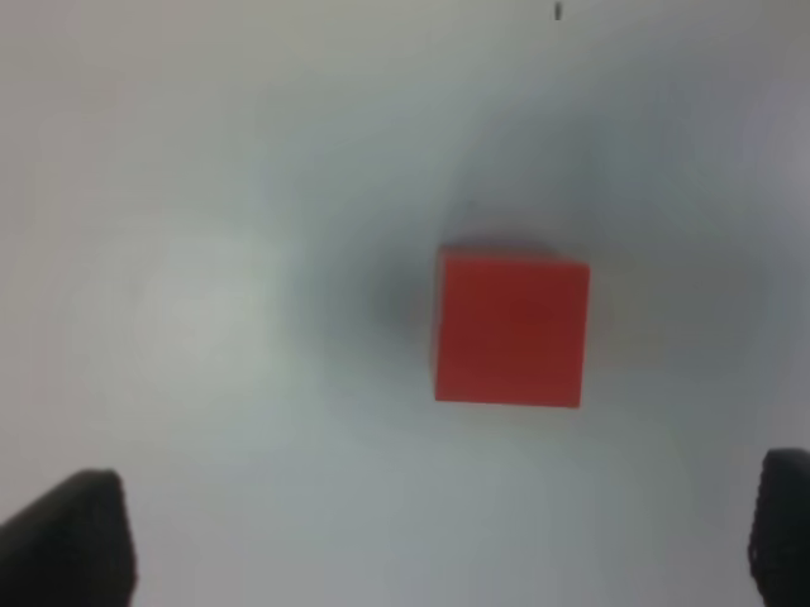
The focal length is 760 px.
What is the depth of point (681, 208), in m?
0.230
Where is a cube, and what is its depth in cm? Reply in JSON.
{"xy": [513, 328], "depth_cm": 20.0}
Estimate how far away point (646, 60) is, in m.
0.226
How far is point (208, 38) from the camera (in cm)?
22.2
